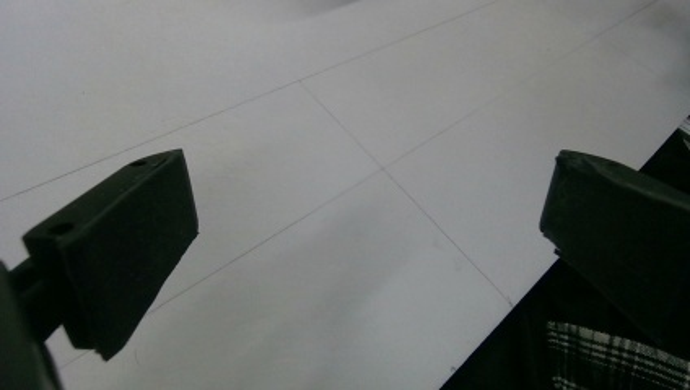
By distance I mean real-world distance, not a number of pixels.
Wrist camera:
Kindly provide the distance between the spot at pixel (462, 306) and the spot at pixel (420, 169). 8.8 cm
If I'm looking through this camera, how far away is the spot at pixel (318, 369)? 15.9 cm
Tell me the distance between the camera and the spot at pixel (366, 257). 19.2 cm
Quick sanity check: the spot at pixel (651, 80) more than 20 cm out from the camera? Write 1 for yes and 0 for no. 1
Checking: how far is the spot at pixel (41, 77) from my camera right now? 22.1 cm
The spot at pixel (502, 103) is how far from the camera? 27.8 cm
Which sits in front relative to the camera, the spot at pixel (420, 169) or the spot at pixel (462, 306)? the spot at pixel (462, 306)
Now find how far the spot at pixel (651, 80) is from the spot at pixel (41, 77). 49.2 cm
